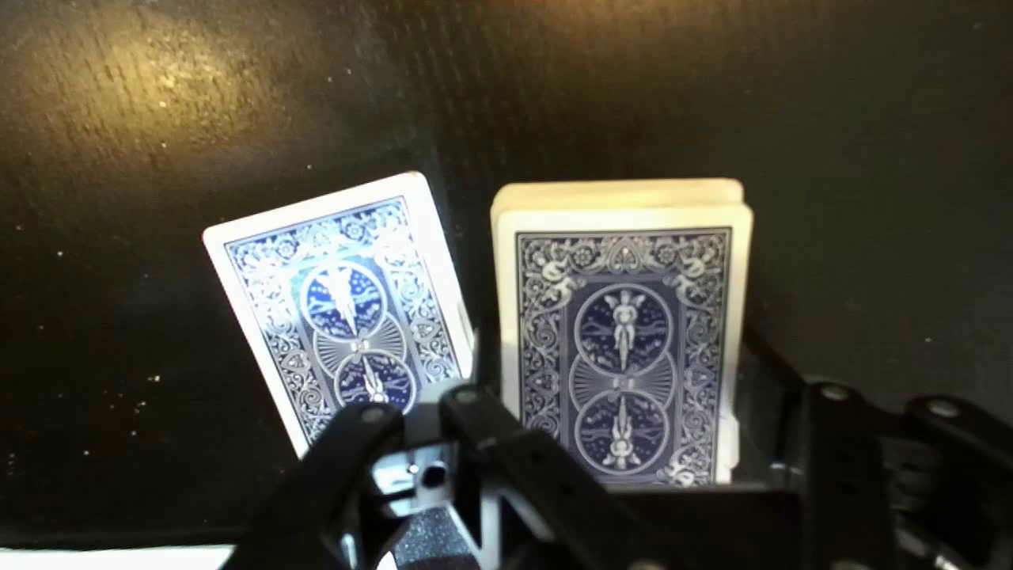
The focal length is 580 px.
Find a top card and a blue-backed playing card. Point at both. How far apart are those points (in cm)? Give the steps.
Top card: at (332, 264), depth ≈ 16.6 cm
Blue-backed playing card: at (620, 282), depth ≈ 14.7 cm
Gap in the image plane ≈ 7.9 cm
Depth gap = 16.6 - 14.7 = 1.9 cm
Straight-line distance = √(gap in the image plane² + depth gap²) = √(7.9² + 1.9²) = 8.1 cm
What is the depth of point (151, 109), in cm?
15.8
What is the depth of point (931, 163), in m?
0.156
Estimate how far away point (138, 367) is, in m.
0.180
